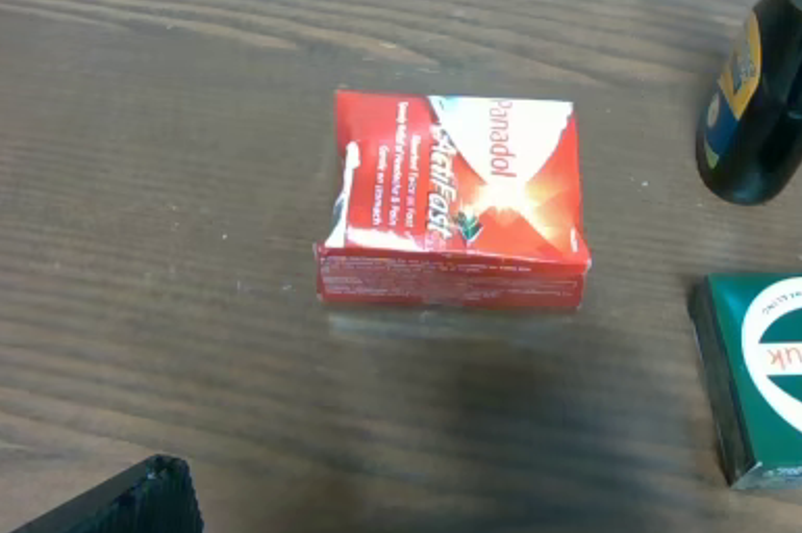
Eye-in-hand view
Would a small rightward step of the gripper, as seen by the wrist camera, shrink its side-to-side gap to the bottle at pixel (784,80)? yes
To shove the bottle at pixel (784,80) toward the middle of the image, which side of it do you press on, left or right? right
